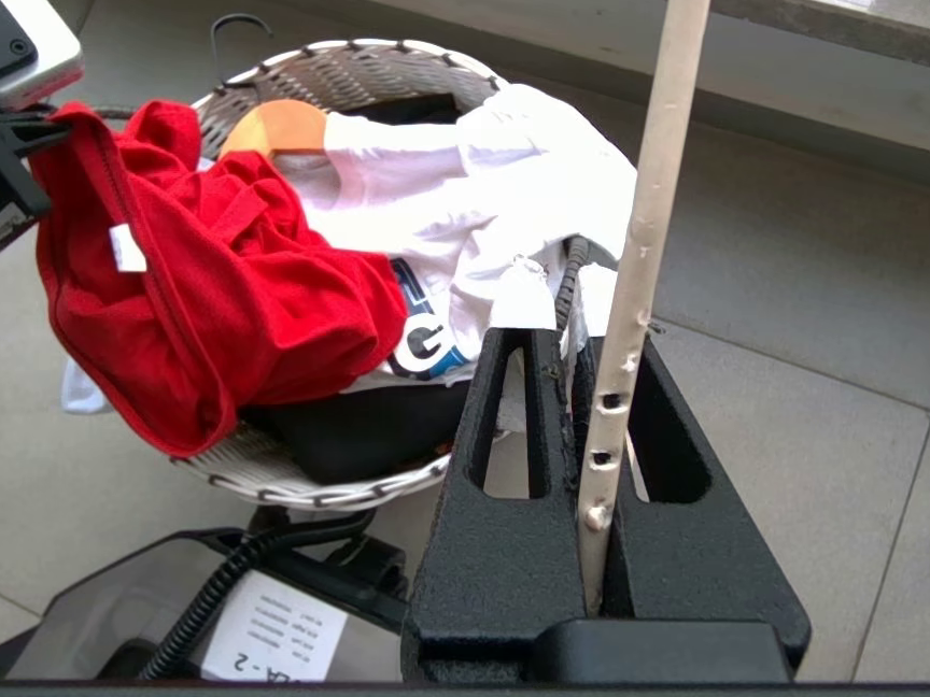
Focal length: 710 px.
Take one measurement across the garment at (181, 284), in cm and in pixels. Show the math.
True size ~ 19.1 cm
Edges: (99, 386), (275, 170)
Size in the image = sqrt((275 - 99)**2 + (386 - 170)**2) = 279 px
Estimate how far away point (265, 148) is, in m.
0.530
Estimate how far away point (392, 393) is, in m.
0.496
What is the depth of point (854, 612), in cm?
71.1
